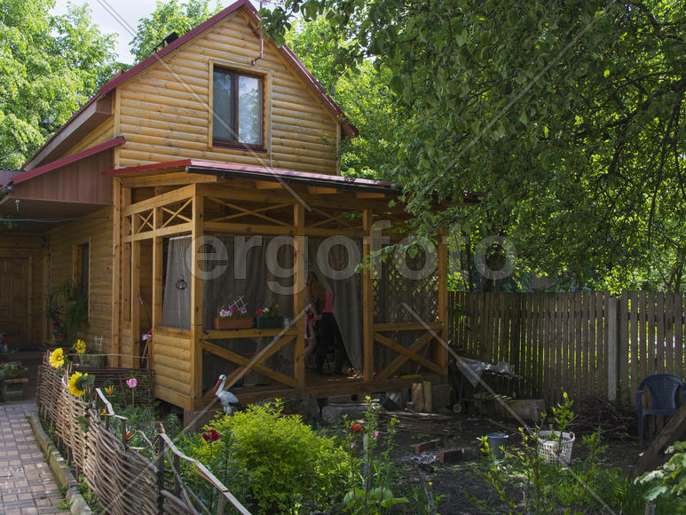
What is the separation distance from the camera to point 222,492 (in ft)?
10.2

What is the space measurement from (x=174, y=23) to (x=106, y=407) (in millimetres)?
27906

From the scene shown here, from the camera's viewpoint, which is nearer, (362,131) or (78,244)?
(78,244)

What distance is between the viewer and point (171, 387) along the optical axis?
359 inches

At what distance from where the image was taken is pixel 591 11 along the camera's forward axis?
523 cm

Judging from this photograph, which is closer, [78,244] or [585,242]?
[585,242]

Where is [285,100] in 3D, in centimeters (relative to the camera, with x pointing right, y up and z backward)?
(-126, 342, -1323)

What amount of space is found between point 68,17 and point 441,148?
28.2 meters

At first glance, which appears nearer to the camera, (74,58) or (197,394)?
(197,394)

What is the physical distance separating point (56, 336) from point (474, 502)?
11.1 meters

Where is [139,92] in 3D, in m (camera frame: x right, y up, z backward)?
(-3.81, 3.09, -11.43)

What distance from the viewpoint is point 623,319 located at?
27.5 feet

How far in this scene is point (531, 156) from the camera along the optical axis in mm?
7406

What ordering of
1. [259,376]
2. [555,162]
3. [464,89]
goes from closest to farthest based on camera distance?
[464,89] → [555,162] → [259,376]

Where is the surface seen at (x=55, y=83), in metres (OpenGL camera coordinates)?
(-11.96, 7.22, -25.44)

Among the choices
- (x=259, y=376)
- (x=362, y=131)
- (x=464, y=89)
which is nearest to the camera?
(x=464, y=89)

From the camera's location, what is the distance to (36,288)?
54.5 feet

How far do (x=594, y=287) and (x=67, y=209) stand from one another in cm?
1015

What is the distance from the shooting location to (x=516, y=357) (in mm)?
10263

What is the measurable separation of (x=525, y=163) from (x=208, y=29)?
7.83 m

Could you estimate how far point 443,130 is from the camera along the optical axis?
6.69 m

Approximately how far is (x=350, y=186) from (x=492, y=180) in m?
2.18

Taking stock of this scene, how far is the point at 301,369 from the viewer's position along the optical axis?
9.24 meters
